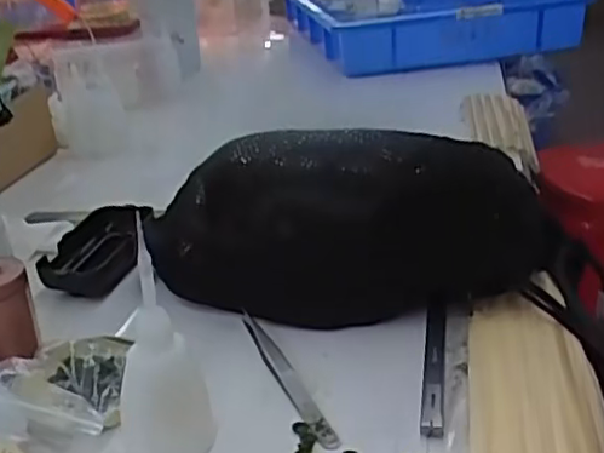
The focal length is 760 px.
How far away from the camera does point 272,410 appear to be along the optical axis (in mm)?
406

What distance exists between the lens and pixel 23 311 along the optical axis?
42.9cm

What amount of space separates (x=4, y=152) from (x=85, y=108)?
0.102 metres

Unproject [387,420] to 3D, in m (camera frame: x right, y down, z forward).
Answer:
(0.043, 0.098, 0.385)

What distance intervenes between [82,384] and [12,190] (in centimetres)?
52.8

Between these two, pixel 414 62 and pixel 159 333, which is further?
pixel 414 62

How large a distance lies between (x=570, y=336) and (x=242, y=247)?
0.202 meters

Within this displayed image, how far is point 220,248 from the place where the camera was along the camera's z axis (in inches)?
19.01

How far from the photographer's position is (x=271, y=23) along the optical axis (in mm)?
1596

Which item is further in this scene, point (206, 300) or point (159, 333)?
point (206, 300)

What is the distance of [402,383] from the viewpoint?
0.410 m

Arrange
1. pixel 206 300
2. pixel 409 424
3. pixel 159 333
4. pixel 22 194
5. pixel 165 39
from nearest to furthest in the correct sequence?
1. pixel 159 333
2. pixel 409 424
3. pixel 206 300
4. pixel 22 194
5. pixel 165 39

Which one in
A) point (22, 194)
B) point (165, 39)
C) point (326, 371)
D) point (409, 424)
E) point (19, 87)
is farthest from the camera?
point (165, 39)

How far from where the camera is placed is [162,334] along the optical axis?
1.138 feet

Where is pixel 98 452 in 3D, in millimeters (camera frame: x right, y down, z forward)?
(-102, 114, 378)

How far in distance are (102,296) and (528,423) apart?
288 millimetres

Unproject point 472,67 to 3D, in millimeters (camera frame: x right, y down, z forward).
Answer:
(241, -225, 1084)

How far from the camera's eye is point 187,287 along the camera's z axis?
501 mm

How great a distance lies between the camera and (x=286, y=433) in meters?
0.389

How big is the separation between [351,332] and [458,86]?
28.30 inches

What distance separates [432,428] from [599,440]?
0.262 ft

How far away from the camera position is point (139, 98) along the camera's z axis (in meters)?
1.070

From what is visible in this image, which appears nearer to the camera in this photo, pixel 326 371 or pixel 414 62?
pixel 326 371
